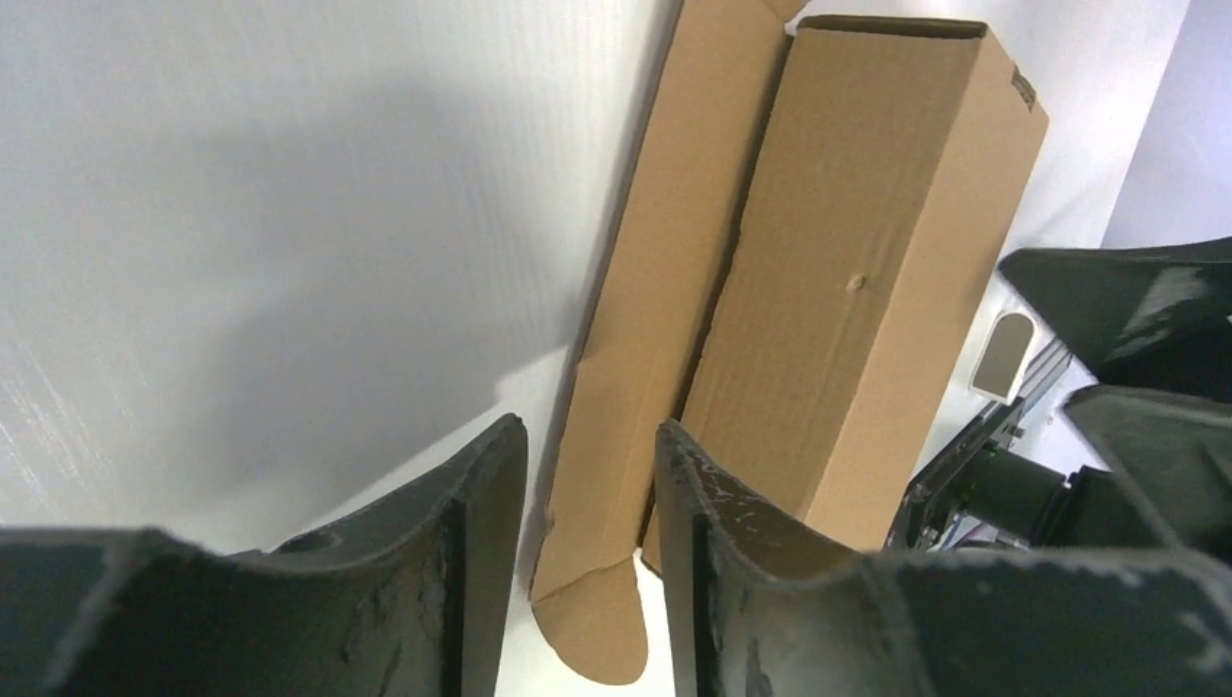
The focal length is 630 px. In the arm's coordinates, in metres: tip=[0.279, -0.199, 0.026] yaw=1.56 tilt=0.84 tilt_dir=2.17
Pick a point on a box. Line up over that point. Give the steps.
Box: at (908, 122)
Spot straight below the gripper: (536, 393)
Gap right in the image: about 0.079 m
Gap up in the image: about 0.066 m
Image right, in the arm's axes = (cos(yaw), sin(yaw)) = (cos(1.56), sin(1.56)) = (0.011, 1.000)
Image up, in the arm's axes = (-sin(yaw), cos(yaw)) = (-1.000, 0.011)
Move = gap right * image right + gap up * image up = 0.079 * (0.011, 1.000) + 0.066 * (-1.000, 0.011) = (-0.065, 0.080) m
New position = tip + move = (0.279, -0.199) + (-0.065, 0.080) = (0.214, -0.119) m
Distance to move = sqrt((-0.065)^2 + 0.080^2) = 0.103 m
Lined up already (within 0.02 m)? 0.103 >= 0.02, so no
